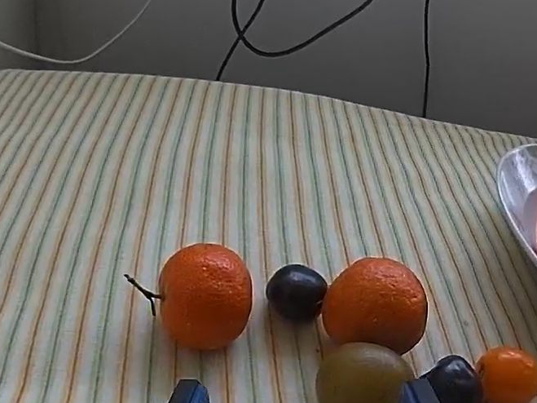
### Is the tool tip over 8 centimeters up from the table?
no

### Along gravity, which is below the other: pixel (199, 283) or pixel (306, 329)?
pixel (306, 329)

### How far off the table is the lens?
approximately 15.0 centimeters

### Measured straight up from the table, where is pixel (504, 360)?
approximately 1.7 centimeters

